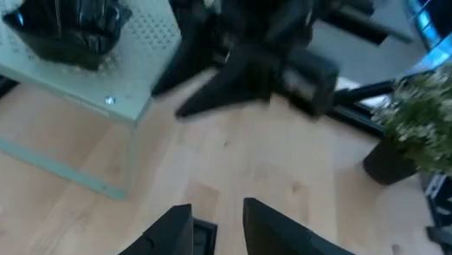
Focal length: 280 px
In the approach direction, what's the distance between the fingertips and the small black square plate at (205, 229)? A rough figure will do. 21 cm
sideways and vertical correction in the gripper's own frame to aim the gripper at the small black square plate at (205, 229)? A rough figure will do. 1 cm right, 15 cm down
